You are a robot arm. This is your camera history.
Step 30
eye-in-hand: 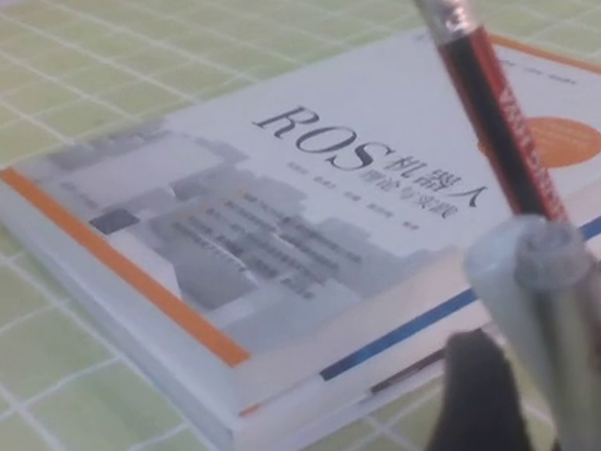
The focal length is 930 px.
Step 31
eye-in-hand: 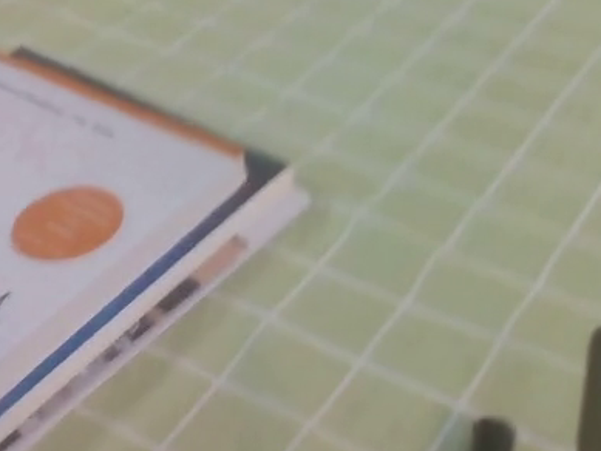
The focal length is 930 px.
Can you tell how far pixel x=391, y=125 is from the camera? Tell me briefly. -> Looks like 0.529 meters.
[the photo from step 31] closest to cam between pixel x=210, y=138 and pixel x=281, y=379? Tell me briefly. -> Should be pixel x=281, y=379.
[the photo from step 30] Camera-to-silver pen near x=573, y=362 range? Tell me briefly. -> 0.100 meters from the camera.
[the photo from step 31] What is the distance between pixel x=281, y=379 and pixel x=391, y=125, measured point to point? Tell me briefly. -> Best guess: 0.186 meters.
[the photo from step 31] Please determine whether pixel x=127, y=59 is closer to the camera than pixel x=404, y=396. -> Nope
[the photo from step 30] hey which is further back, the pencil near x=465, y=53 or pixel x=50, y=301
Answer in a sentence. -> Pixel x=50, y=301 sits farther back.
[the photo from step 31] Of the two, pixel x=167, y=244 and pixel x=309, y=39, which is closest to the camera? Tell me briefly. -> pixel x=167, y=244
